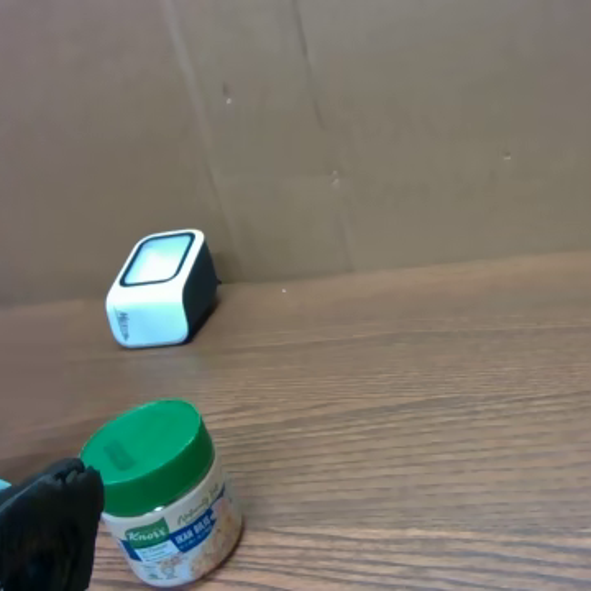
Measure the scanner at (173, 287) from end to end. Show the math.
True size ≈ 12.2 cm
Edges: (107, 299), (217, 280)
Size in pixels = √((217 − 107)² + (299 − 280)²) = 112 px
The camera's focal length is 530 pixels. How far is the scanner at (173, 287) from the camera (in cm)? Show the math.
Distance from the camera = focal length × true size / size in pixels = 530 × 12.2 / 112 = 57.7 cm
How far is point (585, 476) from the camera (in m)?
0.318
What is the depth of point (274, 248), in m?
0.671
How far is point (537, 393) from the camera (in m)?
0.394
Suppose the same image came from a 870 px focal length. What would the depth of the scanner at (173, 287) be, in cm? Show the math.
Distance from the camera = focal length × true size / size in pixels = 870 × 12.2 / 112 = 94.8 cm
